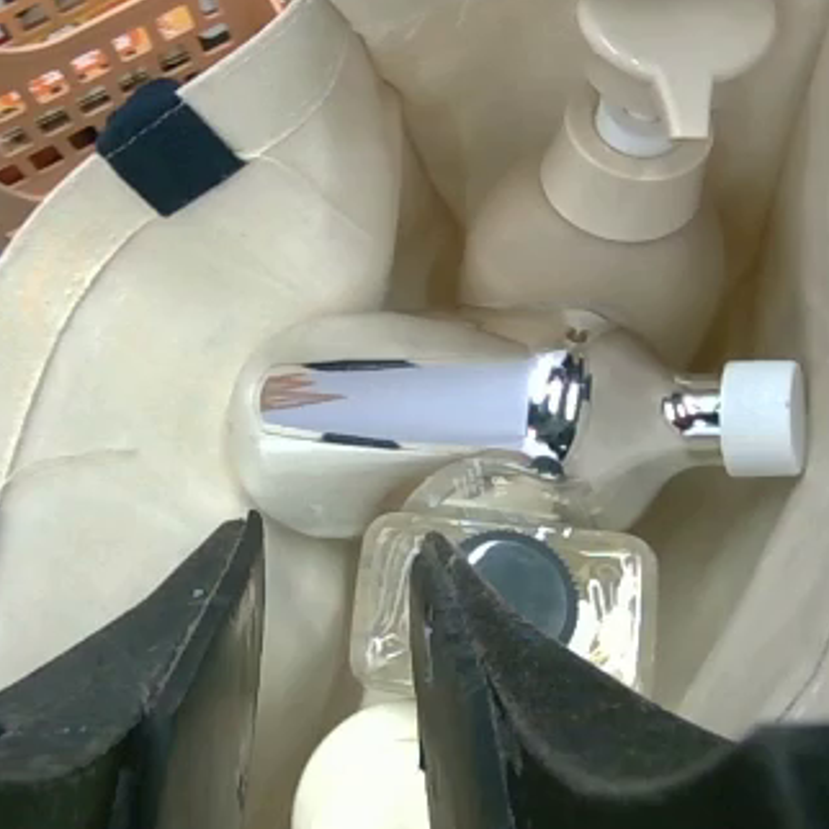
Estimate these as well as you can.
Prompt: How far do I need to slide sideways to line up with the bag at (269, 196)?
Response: 2.3 centimeters to the left

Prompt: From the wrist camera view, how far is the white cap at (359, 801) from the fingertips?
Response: 12.6 centimeters

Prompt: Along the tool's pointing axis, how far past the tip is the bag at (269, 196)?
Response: 17.1 centimeters

